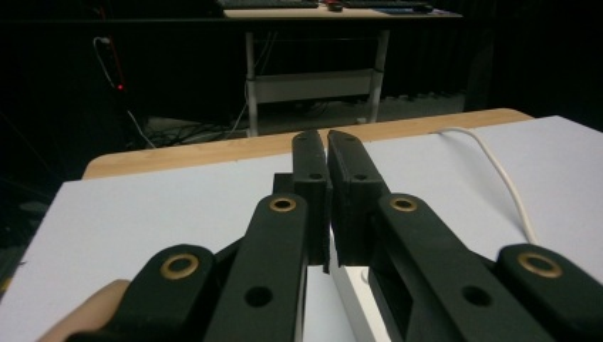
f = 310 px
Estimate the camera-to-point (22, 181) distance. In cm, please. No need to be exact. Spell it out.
One hundred sixteen centimetres.
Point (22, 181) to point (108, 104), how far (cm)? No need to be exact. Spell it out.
Forty-three centimetres.
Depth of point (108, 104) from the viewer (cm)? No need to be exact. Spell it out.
One hundred thirty-three centimetres.
